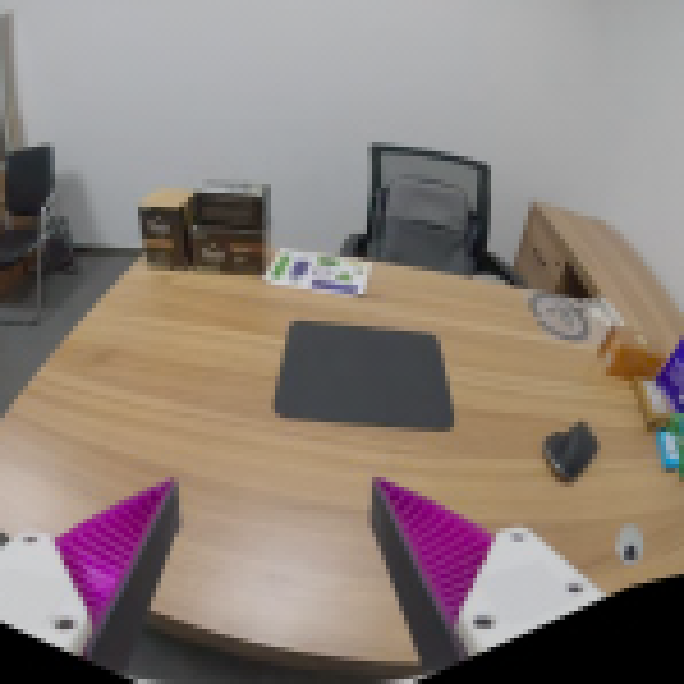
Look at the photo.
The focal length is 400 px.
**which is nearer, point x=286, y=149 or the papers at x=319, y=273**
The papers at x=319, y=273

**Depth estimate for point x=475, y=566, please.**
9.6 cm

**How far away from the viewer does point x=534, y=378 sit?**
64.3 cm

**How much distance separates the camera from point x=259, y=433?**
50.6 cm

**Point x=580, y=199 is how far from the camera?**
169.0 cm

